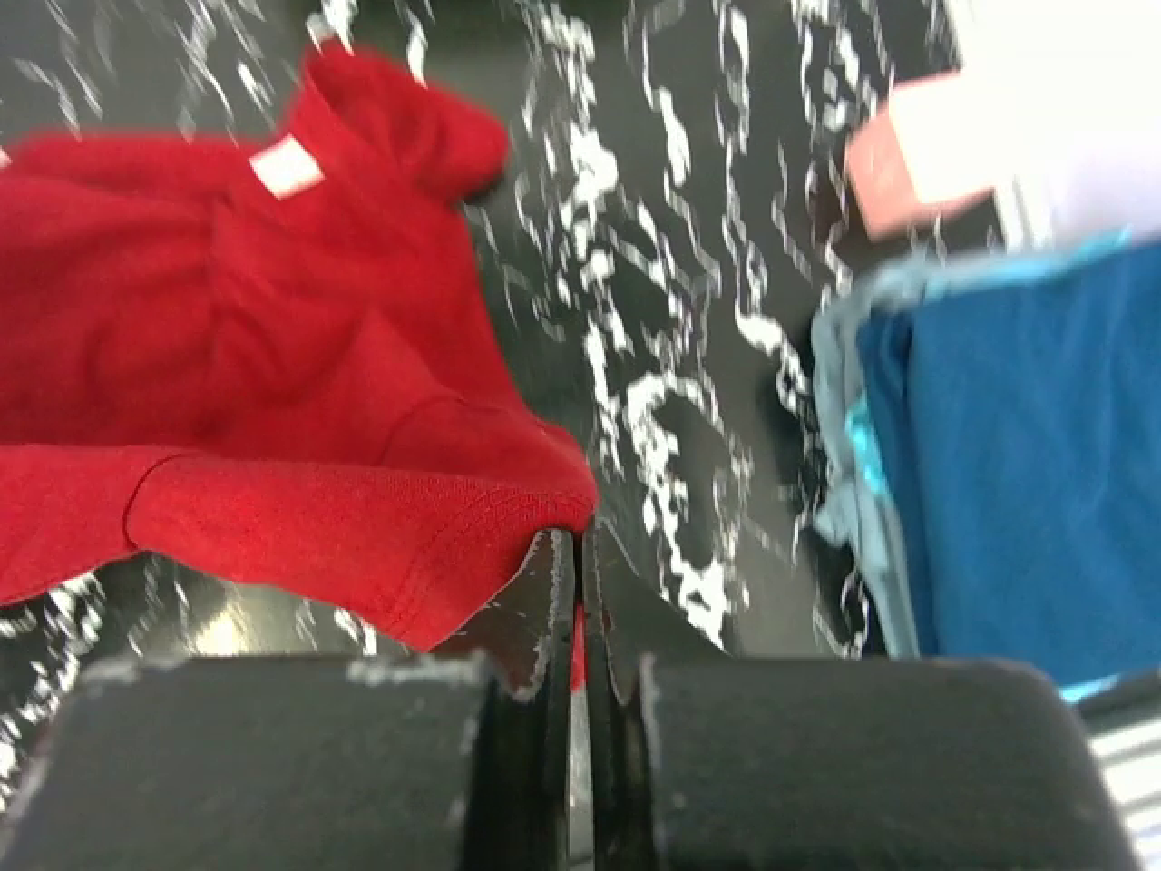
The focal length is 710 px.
**To make space for a caption beside the small pink block located at (926, 162), away from the white label located at (287, 171), should the image be padded on the right or left edge?**
right

**If one sentence says the red cloth located at (256, 385) is not left of centre and another says the red cloth located at (256, 385) is not right of centre, which sentence is wrong, the second or the first?**
the first

**If you walked around to the far side and faced the camera, would the white label located at (287, 171) be on your left or right relative to the small pink block located at (926, 162)?**
right

**Suppose the image is cut down the middle and the two halves trade places. Would the part of the red cloth located at (256, 385) then sit in the right-hand half?**
yes

